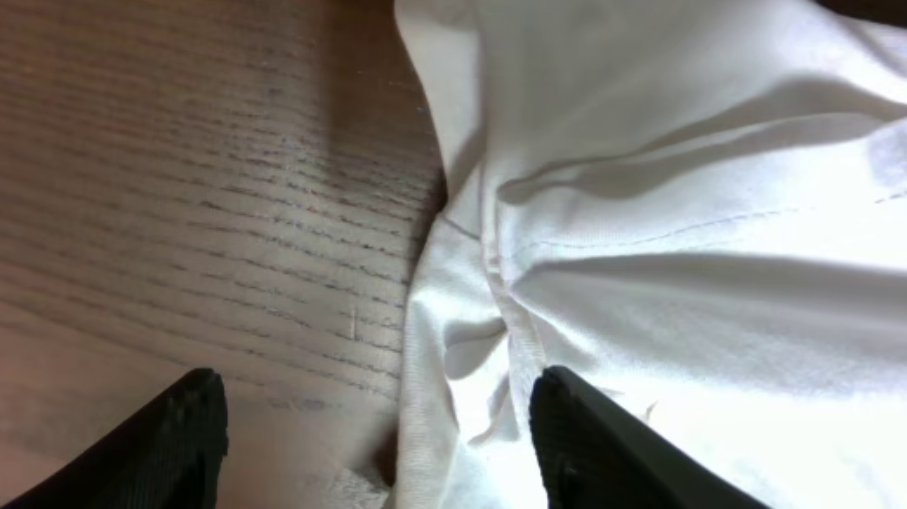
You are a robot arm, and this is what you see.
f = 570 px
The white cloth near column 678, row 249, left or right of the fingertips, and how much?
right by 0.071 m
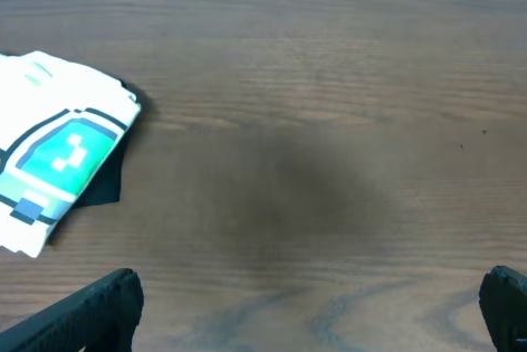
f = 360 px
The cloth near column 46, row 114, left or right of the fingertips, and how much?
left by 0.246 m
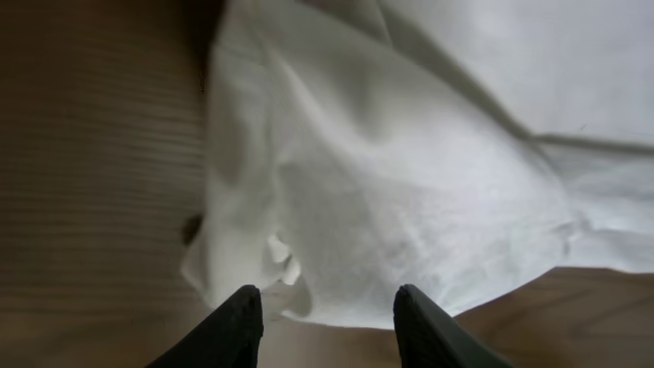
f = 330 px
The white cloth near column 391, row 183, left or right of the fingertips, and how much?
right by 0.032 m
